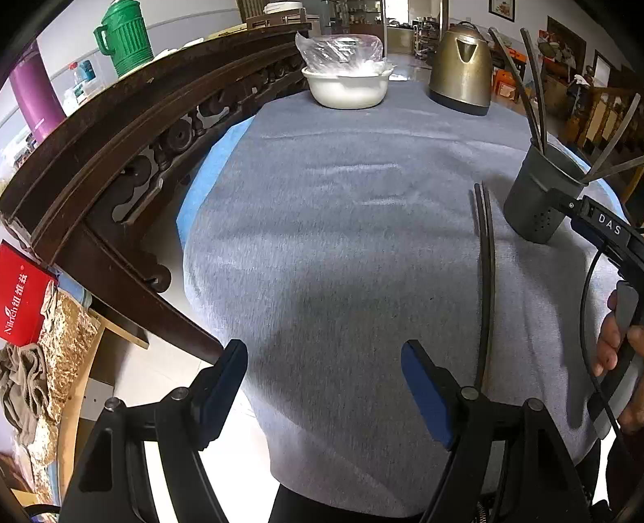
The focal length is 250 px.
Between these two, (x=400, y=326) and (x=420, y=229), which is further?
(x=420, y=229)

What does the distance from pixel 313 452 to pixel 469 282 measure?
18.7cm

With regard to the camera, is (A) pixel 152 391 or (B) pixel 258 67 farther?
(A) pixel 152 391

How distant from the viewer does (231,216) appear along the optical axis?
26.4 cm

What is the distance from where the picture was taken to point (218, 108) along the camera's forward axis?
15.08 inches

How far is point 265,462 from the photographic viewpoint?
573 millimetres

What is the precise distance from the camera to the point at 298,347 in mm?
180

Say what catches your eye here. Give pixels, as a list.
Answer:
- brass kettle [462,67]
- dark carved wooden bench [119,161]
- red box [19,300]
- plastic bag [343,54]
- cup [537,198]

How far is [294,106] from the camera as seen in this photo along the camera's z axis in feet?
1.467

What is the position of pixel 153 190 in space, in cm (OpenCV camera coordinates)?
(-25.0, -11.1, 30.2)

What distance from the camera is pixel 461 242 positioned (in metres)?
0.219

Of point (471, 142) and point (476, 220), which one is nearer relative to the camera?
point (476, 220)

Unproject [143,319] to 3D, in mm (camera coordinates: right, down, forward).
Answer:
(-278, 86, 311)

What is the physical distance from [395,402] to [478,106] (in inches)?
23.16

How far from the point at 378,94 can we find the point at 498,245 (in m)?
0.362

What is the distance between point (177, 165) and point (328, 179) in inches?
9.83

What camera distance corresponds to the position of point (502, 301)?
180mm

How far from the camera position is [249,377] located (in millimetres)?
170
